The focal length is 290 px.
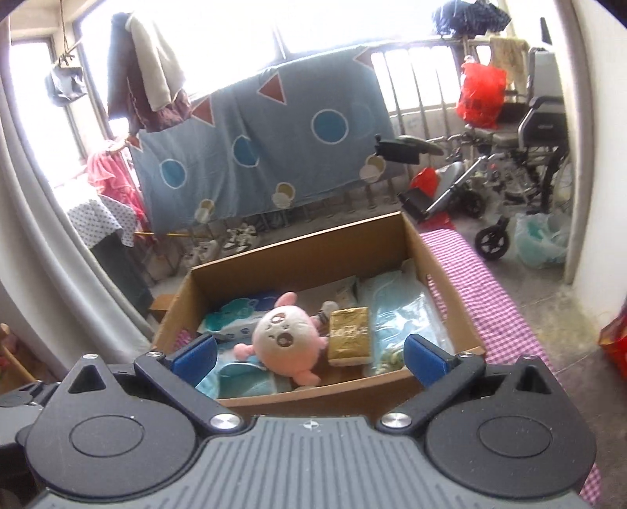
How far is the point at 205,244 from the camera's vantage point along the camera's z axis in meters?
1.907

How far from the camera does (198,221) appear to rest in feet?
6.186

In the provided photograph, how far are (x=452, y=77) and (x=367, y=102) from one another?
56.6cm

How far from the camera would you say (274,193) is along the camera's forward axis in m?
1.758

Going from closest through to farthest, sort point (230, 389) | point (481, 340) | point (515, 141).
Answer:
point (481, 340) → point (230, 389) → point (515, 141)

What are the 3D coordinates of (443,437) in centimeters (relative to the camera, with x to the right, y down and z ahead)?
(3.0, 3.8, 5.3)

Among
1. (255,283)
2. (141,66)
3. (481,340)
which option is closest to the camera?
(481,340)

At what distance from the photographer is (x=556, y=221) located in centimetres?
84.8

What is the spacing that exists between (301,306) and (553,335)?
2.787 feet

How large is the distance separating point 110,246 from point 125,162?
0.818 m

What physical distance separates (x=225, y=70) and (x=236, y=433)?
2008 mm

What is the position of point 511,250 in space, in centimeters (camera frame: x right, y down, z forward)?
(87.8, -7.2, 106.1)

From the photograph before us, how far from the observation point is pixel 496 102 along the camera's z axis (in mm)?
927

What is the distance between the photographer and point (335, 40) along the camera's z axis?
1.389m

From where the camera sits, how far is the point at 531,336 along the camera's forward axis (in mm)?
292

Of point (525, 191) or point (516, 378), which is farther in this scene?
point (525, 191)

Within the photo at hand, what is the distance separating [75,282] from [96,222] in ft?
1.385

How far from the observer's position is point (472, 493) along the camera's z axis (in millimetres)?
36

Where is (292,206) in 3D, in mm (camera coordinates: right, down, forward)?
(-116, -380, 1805)

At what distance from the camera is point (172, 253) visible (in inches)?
78.71

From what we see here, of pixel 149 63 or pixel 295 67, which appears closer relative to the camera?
pixel 149 63

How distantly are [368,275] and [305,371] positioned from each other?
0.643 feet

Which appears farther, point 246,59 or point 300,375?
point 246,59
